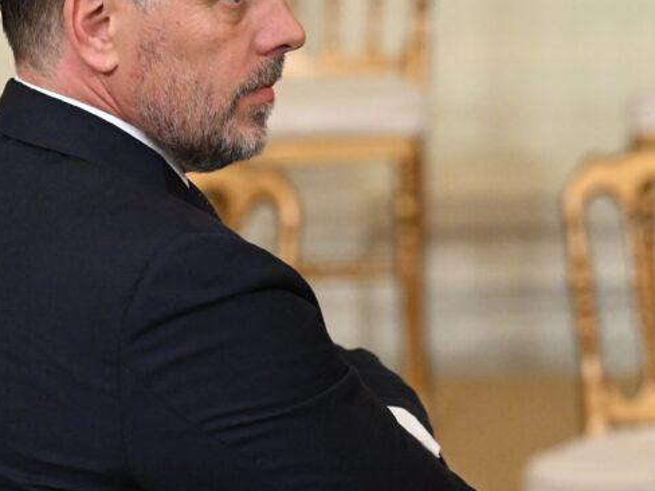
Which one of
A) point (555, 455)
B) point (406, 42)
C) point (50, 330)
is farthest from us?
point (406, 42)

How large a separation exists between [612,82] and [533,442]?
1927 mm

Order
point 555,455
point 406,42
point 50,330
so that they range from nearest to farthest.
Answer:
point 50,330 → point 555,455 → point 406,42

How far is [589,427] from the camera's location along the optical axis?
330 inches

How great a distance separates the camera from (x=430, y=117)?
1174 cm

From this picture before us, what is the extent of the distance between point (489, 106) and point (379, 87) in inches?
71.8

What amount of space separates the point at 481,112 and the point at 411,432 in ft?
25.2

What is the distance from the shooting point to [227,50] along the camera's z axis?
149 inches

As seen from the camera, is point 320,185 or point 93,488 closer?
point 93,488

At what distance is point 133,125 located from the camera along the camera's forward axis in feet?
12.7

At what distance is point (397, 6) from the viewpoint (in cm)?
1173

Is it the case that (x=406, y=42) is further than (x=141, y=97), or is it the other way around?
(x=406, y=42)

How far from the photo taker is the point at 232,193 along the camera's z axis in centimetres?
909

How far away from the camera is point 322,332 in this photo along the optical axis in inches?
145

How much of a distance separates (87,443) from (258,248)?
0.72ft

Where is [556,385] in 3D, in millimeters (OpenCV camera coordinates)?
(567, 348, 11233)

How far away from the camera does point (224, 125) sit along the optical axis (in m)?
3.83

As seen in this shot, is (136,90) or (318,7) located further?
(318,7)

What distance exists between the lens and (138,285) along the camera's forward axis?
11.8ft

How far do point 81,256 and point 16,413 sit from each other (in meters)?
0.17

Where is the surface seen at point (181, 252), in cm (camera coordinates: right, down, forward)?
(-12, 1, 362)

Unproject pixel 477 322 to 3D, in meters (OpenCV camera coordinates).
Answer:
(0.39, 0.20, 11.74)

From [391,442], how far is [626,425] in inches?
198
